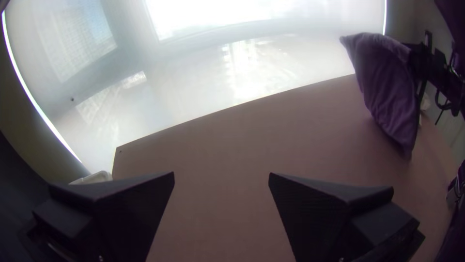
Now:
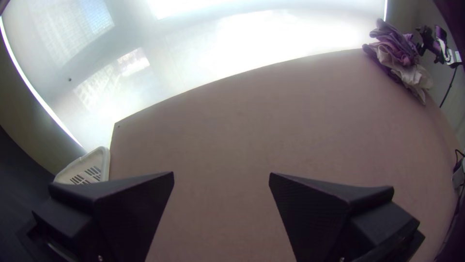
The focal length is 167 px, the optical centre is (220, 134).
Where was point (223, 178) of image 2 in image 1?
[221, 210]
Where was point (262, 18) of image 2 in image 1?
[262, 45]
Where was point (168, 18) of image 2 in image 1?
[170, 44]
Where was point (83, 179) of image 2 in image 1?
hidden
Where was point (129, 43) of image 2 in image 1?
[131, 67]
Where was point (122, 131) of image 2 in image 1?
[124, 156]
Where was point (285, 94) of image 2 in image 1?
[282, 127]
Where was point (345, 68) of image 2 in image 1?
[342, 96]
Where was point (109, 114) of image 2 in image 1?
[110, 134]
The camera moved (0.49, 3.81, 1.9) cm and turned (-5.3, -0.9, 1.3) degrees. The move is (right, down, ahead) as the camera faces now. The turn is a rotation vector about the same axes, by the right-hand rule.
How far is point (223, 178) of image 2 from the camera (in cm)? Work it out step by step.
Match in image 1: (221, 210)
Lens distortion: too large to triangulate
Depth ≈ 27.9 cm
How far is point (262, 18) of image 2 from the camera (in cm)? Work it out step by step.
Match in image 1: (262, 45)
Lens distortion: too large to triangulate
Depth ≈ 45.9 cm
